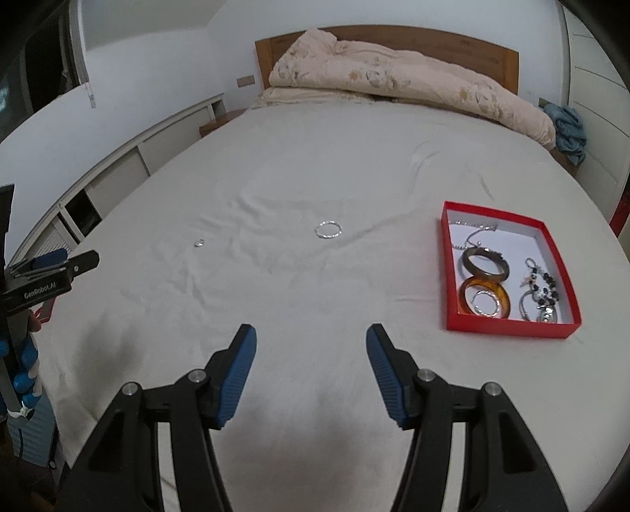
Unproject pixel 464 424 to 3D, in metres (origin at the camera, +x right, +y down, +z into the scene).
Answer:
(0.147, 0.153, 0.161)

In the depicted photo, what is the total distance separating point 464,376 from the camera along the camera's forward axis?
7.62 inches

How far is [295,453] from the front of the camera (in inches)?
6.79

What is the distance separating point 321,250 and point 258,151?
18.93 inches

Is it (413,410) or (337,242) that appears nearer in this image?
(413,410)

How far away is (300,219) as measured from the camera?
0.393 m

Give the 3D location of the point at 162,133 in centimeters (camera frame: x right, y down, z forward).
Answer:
(-101.6, -89.9, 123.6)

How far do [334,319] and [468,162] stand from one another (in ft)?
1.817

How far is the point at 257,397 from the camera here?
0.214 meters

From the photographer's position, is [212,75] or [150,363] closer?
[150,363]

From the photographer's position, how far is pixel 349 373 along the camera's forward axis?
22.2cm

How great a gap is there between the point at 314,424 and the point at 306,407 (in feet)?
0.061

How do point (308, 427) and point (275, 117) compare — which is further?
point (275, 117)

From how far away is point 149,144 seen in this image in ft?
3.846

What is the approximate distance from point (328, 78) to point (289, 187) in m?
0.990

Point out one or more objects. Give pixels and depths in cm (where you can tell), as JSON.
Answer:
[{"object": "red box", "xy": [453, 271], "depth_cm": 24.3}, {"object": "wooden headboard", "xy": [464, 45]}, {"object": "thin silver bangle", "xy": [328, 230]}, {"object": "small silver ring", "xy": [199, 243]}]

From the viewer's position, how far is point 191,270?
1.146ft

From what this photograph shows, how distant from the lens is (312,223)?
0.382 metres
